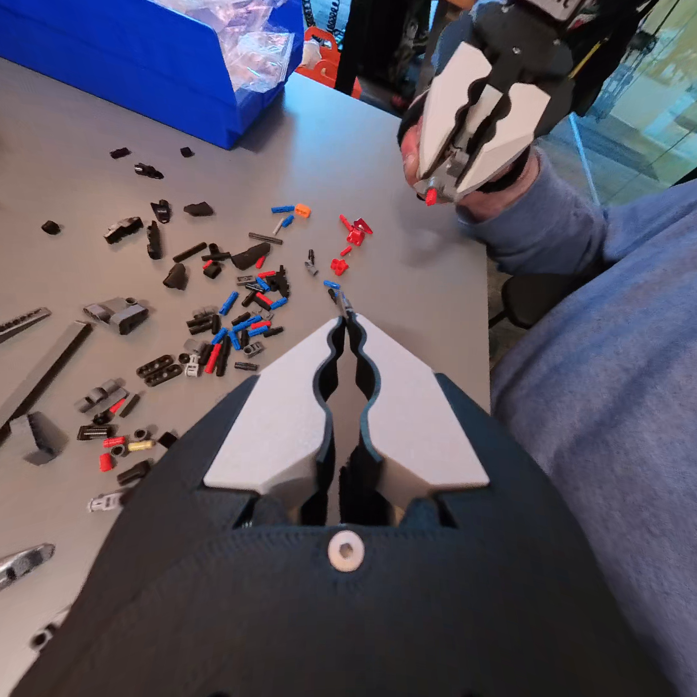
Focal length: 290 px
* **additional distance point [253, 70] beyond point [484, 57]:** 99 mm
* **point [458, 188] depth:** 158 mm
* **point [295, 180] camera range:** 331 mm
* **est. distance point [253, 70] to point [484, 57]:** 222 mm
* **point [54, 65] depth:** 288 mm
